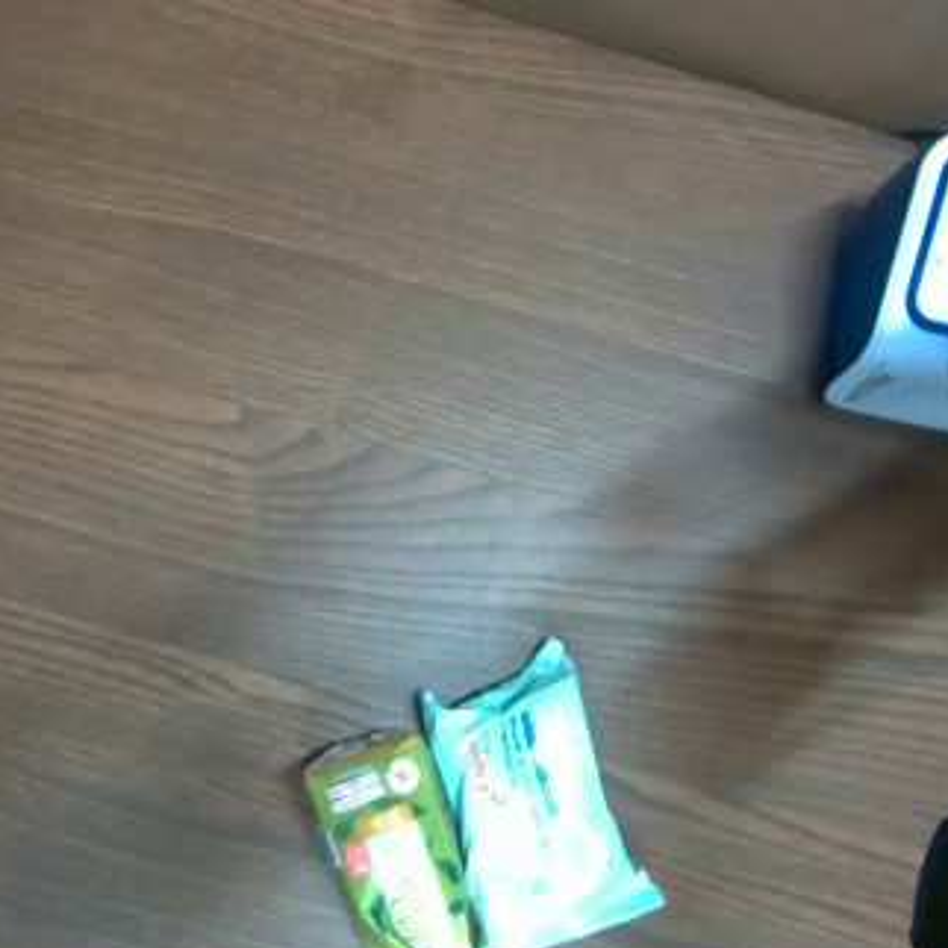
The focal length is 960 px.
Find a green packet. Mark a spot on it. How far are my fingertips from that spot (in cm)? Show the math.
Where the fingertips would meet: at (391, 872), depth: about 9.5 cm
Green packet: at (372, 778), depth: about 41.5 cm
Ahead = object depth - fingertip depth = 41.5 - 9.5 = 32.0 cm
Right of the fingertips: about -1.1 cm
Down from the fingertips: about 7.2 cm
Total distance = sqrt(ahead^2 + right^2 + down^2) = sqrt(32.0^2 + (-1.1)^2 + 7.2^2) = 32.8 cm
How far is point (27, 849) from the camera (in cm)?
43.8
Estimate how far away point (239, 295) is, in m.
0.486
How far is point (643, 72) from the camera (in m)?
0.524
